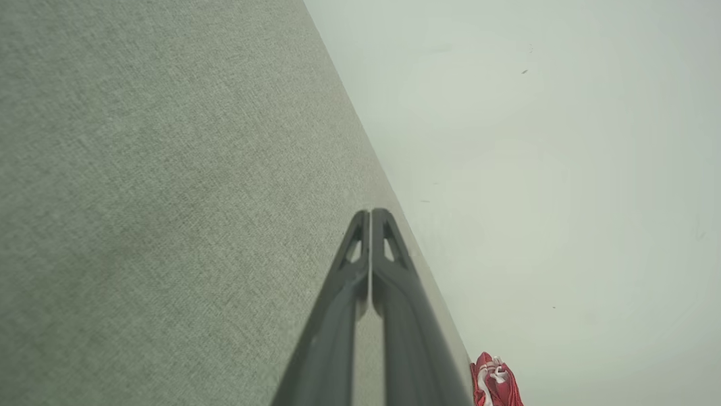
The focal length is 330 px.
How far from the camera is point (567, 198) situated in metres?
0.548

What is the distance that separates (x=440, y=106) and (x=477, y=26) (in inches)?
4.79

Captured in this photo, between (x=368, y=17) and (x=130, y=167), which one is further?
(x=368, y=17)

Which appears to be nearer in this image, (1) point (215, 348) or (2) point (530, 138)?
(1) point (215, 348)

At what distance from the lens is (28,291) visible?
0.113m

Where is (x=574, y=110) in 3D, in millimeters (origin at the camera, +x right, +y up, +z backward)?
(325, 141, -486)

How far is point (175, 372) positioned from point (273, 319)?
6.4cm

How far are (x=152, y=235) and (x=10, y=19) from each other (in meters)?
0.106

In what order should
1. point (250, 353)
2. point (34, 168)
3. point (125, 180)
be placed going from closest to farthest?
point (34, 168), point (125, 180), point (250, 353)

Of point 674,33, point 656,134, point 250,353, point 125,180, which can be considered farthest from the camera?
point 656,134

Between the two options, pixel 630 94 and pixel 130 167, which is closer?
pixel 130 167

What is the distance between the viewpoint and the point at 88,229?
0.445ft

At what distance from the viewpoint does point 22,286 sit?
0.368ft

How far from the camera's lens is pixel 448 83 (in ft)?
1.665

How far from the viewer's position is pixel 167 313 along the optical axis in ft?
0.504

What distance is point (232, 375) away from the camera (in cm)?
17.3

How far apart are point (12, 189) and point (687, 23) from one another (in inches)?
26.77

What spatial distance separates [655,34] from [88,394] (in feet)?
2.180

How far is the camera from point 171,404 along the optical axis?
0.143 metres

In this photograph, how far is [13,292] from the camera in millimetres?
110

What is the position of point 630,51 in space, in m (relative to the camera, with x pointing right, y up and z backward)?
(0.376, 0.213, -0.439)

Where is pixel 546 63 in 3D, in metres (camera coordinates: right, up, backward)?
(0.270, 0.203, -0.467)

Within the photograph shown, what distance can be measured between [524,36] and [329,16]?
0.290 m
